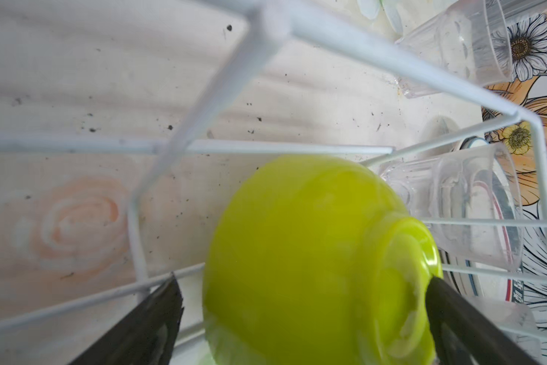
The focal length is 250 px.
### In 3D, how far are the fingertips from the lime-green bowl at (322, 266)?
About 26 mm

